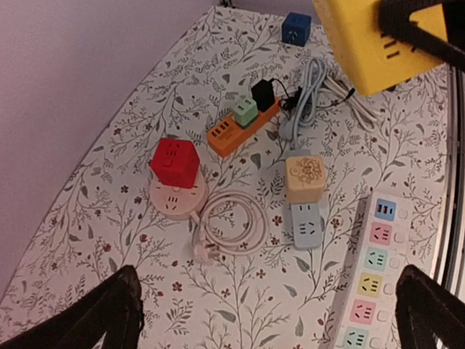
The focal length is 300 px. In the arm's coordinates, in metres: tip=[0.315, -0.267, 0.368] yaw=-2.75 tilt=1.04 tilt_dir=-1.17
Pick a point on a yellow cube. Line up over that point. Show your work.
Yellow cube: pixel (306, 177)
Spot straight below the gripper: (273, 308)
Offset right in the picture ~ 0.050 m
Offset up in the picture ~ 0.181 m
Picture right, in the arm's axes = (cos(yaw), sin(yaw)) = (cos(-2.75), sin(-2.75)) = (-0.924, -0.382)
Picture up, in the arm's axes = (-sin(yaw), cos(yaw)) = (0.382, -0.924)
Move = offset right * picture right + offset up * picture up = 0.050 * (-0.924, -0.382) + 0.181 * (0.382, -0.924) = (0.023, -0.186) m
New position = tip + move = (0.315, -0.267) + (0.023, -0.186) = (0.338, -0.453) m
Distance to move = sqrt(0.023**2 + (-0.186)**2) = 0.187 m
Lined up to begin with (within 0.02 m)? 0.187 >= 0.02, so no
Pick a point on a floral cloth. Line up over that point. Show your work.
Floral cloth: pixel (273, 298)
Spot straight below the gripper: (273, 308)
Offset right in the picture ~ 0.000 m
Offset up in the picture ~ 0.016 m
Picture right, in the arm's axes = (cos(yaw), sin(yaw)) = (cos(-2.75), sin(-2.75)) = (-0.924, -0.382)
Picture up, in the arm's axes = (-sin(yaw), cos(yaw)) = (0.382, -0.924)
Move = offset right * picture right + offset up * picture up = 0.000 * (-0.924, -0.382) + 0.016 * (0.382, -0.924) = (0.006, -0.015) m
New position = tip + move = (0.315, -0.267) + (0.006, -0.015) = (0.321, -0.282) m
Distance to move = sqrt(0.006**2 + (-0.015)**2) = 0.016 m
Lined up to begin with (within 0.02 m)? 0.016 < 0.02, so yes
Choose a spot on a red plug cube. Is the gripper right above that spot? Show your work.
Red plug cube: pixel (175, 164)
Spot straight below the gripper: (273, 308)
Offset right in the picture ~ -0.148 m
Offset up in the picture ~ 0.204 m
Picture right, in the arm's axes = (cos(yaw), sin(yaw)) = (cos(-2.75), sin(-2.75)) = (-0.924, -0.382)
Picture up, in the arm's axes = (-sin(yaw), cos(yaw)) = (0.382, -0.924)
Move = offset right * picture right + offset up * picture up = -0.148 * (-0.924, -0.382) + 0.204 * (0.382, -0.924) = (0.215, -0.132) m
New position = tip + move = (0.315, -0.267) + (0.215, -0.132) = (0.530, -0.399) m
Distance to move = sqrt(0.215**2 + (-0.132)**2) = 0.252 m
Lined up (within 0.02 m)? 0.252 >= 0.02, so no
